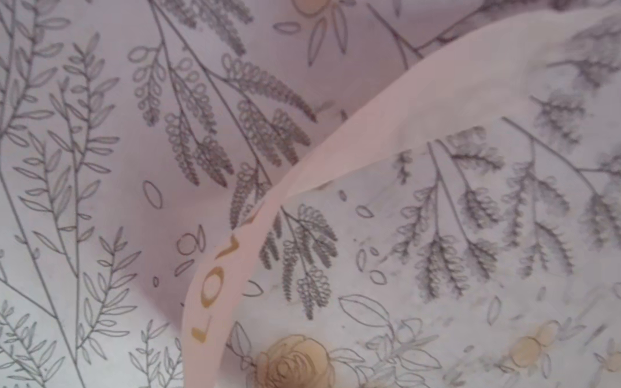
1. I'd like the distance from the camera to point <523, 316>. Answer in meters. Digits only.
0.159
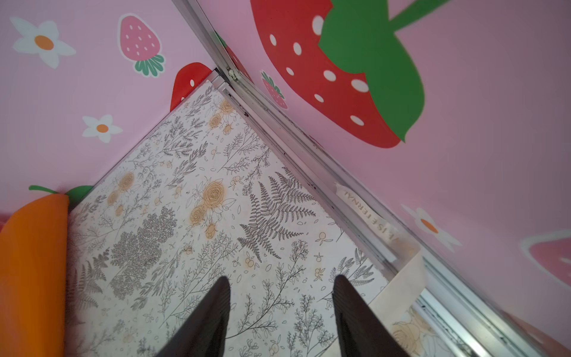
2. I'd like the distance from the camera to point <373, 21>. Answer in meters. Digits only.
0.092
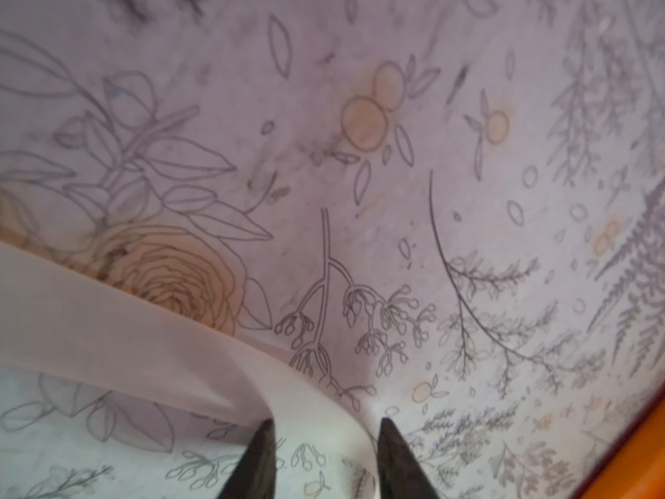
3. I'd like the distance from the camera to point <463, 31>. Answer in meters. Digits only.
0.076
